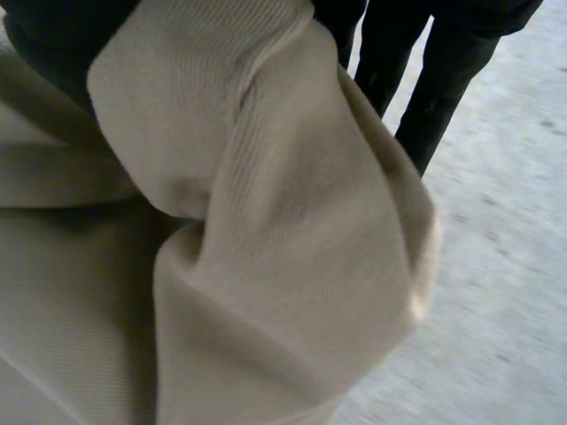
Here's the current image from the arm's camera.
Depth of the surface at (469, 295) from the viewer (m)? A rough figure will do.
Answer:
about 0.47 m
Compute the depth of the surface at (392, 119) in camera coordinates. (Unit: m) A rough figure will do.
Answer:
about 0.58 m
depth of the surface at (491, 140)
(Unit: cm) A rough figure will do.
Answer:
about 56 cm
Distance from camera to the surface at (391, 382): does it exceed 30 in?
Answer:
no
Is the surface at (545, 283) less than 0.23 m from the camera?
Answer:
no
